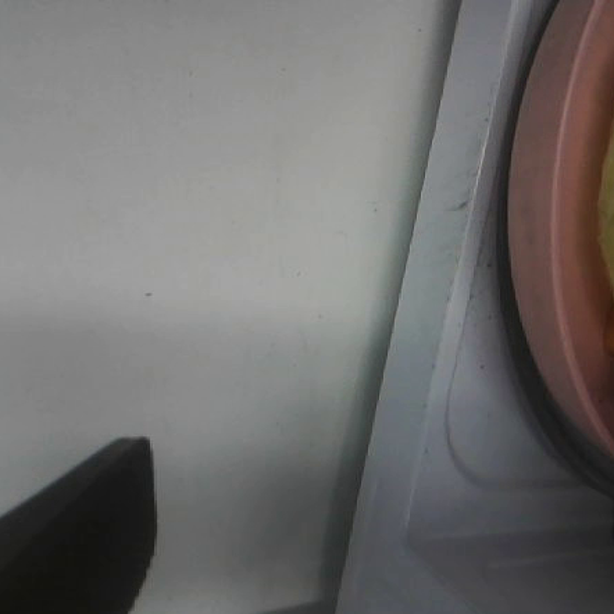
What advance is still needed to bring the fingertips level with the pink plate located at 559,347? 71 mm.
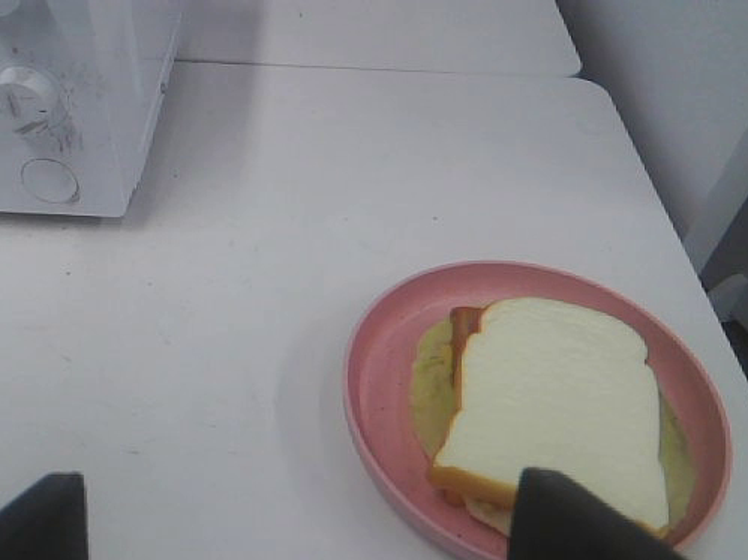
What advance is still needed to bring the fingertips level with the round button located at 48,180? 403 mm.
